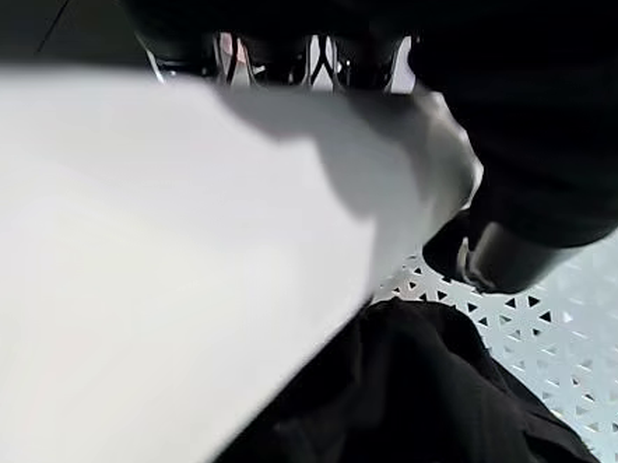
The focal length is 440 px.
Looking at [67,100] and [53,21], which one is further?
[53,21]

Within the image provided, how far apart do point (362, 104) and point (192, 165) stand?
0.041 m

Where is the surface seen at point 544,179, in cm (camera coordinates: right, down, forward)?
(3.8, -0.8, 7.0)

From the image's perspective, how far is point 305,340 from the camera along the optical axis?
0.244 feet

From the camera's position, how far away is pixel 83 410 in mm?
56

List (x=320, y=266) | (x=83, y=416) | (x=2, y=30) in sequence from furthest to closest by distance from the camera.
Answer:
(x=2, y=30), (x=320, y=266), (x=83, y=416)

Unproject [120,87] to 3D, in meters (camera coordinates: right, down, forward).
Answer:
(-0.027, -0.021, 0.067)

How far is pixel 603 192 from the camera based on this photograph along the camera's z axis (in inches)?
2.61

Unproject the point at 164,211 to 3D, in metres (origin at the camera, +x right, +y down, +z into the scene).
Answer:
(-0.020, -0.003, 0.063)

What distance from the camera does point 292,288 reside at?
73 millimetres

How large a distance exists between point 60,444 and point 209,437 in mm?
19

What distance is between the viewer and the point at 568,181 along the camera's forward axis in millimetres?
67

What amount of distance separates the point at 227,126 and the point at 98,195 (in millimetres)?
22

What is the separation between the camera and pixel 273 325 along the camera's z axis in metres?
0.069

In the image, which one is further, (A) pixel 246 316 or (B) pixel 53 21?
(B) pixel 53 21

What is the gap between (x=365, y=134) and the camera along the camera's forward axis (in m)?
0.088

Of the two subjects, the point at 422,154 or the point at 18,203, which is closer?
the point at 18,203

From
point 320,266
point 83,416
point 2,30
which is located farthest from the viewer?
point 2,30

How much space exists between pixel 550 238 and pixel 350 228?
39 millimetres

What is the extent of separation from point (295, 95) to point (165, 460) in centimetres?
6.4

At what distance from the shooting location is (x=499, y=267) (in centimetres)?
9.8

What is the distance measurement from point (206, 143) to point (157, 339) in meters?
0.030

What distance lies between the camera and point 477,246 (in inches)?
3.93
